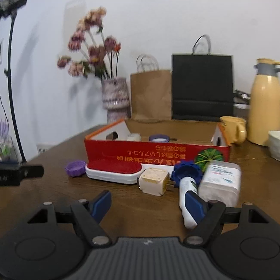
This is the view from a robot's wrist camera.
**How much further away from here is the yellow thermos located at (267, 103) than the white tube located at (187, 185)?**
15.1 cm

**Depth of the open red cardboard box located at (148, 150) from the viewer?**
32.3 cm

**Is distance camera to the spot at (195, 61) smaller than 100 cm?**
Yep

